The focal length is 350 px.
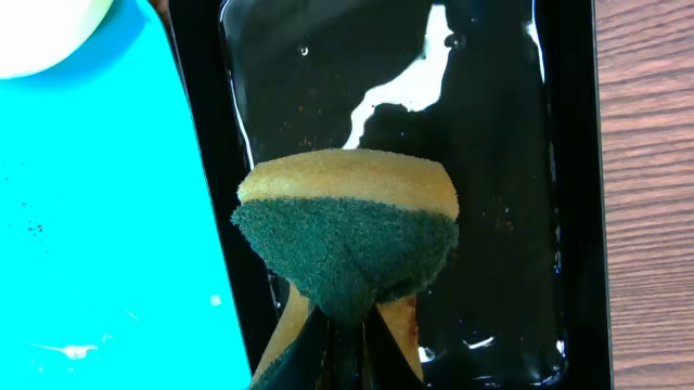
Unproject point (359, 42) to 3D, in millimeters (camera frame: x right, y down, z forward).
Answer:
(9, -83, 193)

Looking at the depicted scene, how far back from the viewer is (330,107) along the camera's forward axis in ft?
0.668

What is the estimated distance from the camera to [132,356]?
0.885 feet

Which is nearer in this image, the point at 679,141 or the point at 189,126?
the point at 679,141

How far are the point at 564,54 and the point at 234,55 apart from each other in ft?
0.573

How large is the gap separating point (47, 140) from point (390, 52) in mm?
246

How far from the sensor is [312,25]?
0.643 ft

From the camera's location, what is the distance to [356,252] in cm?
8.4

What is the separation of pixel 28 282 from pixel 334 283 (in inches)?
12.48

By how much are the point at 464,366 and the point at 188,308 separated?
0.629 ft

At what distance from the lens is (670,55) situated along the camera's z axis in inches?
6.74

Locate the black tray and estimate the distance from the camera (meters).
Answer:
[489,163], 0.193 meters

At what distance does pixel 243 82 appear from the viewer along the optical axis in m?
0.209

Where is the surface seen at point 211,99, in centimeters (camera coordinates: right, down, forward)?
(-7.4, -5.3, 19.8)

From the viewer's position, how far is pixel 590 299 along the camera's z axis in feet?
0.570

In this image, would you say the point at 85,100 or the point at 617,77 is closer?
the point at 617,77

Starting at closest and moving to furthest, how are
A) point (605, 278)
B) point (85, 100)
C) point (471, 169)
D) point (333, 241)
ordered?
point (333, 241), point (605, 278), point (471, 169), point (85, 100)

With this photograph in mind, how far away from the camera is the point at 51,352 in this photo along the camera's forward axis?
0.285 metres
